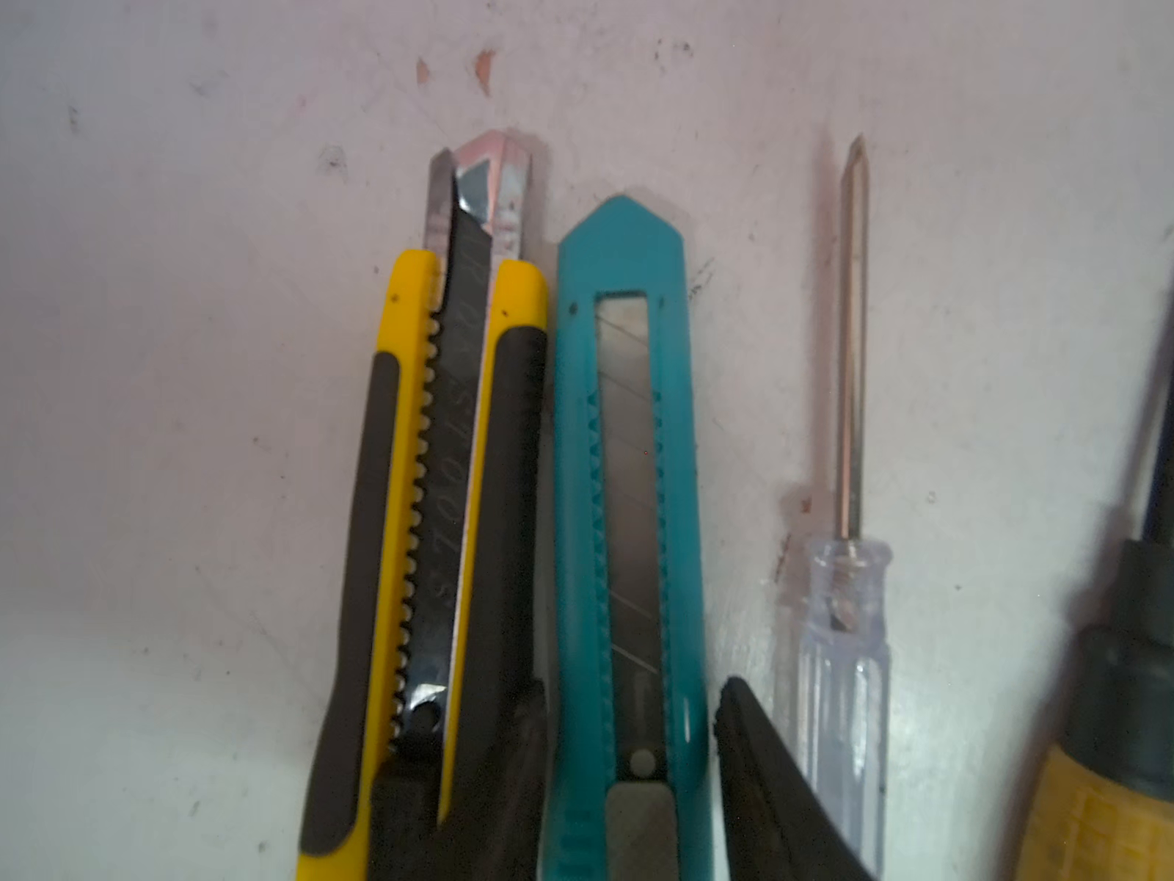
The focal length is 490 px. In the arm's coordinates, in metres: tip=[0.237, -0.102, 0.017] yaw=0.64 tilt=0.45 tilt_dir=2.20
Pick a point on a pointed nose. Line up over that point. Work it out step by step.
Pointed nose: pixel (624, 252)
Where the gripper would land: (623, 717)
Gap right in the image ~ 0.001 m
Gap up in the image ~ 0.082 m
Image right, in the arm's axes = (cos(yaw), sin(yaw)) = (cos(0.64), sin(0.64)) = (0.802, 0.597)
Image up, in the arm's axes = (-sin(yaw), cos(yaw)) = (-0.597, 0.802)
Move = gap right * image right + gap up * image up = 0.001 * (0.802, 0.597) + 0.082 * (-0.597, 0.802) = (-0.048, 0.066) m
New position = tip + move = (0.237, -0.102) + (-0.048, 0.066) = (0.189, -0.036) m
Length of the move = sqrt((-0.048)**2 + 0.066**2) = 0.082 m
Lined up already (within 0.02 m)? 0.082 >= 0.02, so no
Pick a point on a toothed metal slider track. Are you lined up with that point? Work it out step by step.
Toothed metal slider track: pixel (409, 534)
Where the gripper would land: (623, 717)
Gap right in the image ~ -0.039 m
Gap up in the image ~ 0.033 m
Image right, in the arm's axes = (cos(yaw), sin(yaw)) = (cos(0.64), sin(0.64)) = (0.802, 0.597)
Image up, in the arm's axes = (-sin(yaw), cos(yaw)) = (-0.597, 0.802)
Move = gap right * image right + gap up * image up = -0.039 * (0.802, 0.597) + 0.033 * (-0.597, 0.802) = (-0.051, 0.003) m
New position = tip + move = (0.237, -0.102) + (-0.051, 0.003) = (0.186, -0.099) m
Length of the move = sqrt((-0.051)**2 + 0.003**2) = 0.051 m
Lined up (within 0.02 m)? 0.051 >= 0.02, so no
